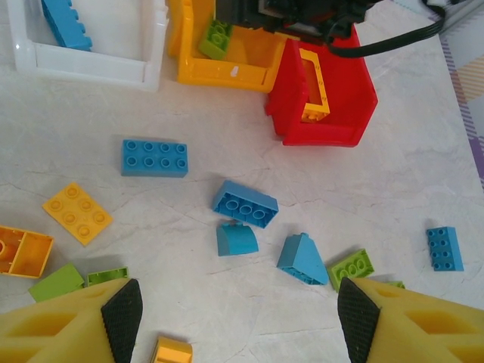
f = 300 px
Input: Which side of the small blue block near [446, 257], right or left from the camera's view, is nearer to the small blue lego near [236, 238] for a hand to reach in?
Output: Left.
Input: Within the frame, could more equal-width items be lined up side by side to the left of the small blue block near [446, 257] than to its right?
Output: Yes.
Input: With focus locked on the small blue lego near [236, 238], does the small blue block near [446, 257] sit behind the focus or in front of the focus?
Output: Behind the focus.
